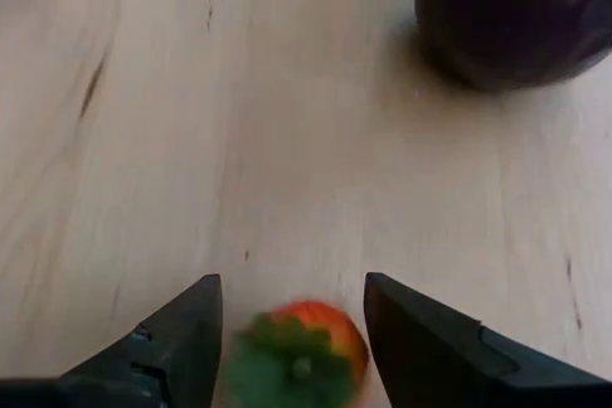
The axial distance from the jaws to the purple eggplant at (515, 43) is 0.039 meters.
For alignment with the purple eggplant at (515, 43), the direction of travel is right.
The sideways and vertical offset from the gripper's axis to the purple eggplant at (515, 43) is 0.071 meters to the right and 0.065 meters up.
